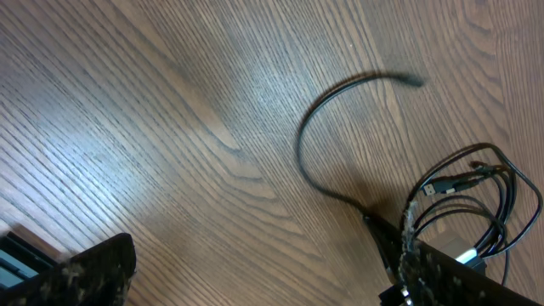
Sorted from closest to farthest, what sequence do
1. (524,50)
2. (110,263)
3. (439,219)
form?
(110,263) < (524,50) < (439,219)

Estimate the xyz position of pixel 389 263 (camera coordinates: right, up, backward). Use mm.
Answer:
(122, -115, -288)

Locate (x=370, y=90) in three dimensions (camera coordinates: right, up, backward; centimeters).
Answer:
(9.7, 6.3, -27.4)

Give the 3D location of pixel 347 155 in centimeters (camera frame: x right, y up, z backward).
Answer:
(7.9, -0.3, -29.6)

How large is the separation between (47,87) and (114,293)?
0.197 m

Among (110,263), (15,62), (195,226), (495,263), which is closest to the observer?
(110,263)

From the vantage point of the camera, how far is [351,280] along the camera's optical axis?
370mm

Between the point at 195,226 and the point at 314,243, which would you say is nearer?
the point at 195,226

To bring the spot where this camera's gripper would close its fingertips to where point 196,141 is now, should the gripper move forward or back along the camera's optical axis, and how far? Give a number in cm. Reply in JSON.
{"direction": "forward", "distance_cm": 15.5}

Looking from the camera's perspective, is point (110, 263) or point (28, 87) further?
point (28, 87)

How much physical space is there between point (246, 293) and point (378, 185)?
203 mm

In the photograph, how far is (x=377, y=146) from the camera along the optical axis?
0.301 m

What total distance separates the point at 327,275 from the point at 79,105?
12.90 inches

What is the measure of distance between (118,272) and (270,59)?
20.0 cm

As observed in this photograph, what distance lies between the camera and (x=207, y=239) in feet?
0.953

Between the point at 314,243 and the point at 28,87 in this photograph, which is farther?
the point at 314,243

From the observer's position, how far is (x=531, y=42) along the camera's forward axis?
30.1cm

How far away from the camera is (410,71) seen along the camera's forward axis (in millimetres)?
278

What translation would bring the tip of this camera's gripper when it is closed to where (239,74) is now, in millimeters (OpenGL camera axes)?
(-28, 102, -142)

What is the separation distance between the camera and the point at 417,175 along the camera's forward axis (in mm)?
331

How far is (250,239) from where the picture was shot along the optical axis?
0.997ft

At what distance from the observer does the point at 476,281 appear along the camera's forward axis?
0.213 feet

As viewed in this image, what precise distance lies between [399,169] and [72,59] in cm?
33.2

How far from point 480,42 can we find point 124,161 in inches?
14.60

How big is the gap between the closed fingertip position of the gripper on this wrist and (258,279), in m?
0.260

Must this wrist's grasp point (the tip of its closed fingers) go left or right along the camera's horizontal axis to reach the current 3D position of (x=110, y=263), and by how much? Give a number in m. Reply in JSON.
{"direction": "left", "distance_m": 0.047}

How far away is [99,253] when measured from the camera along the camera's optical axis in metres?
0.076
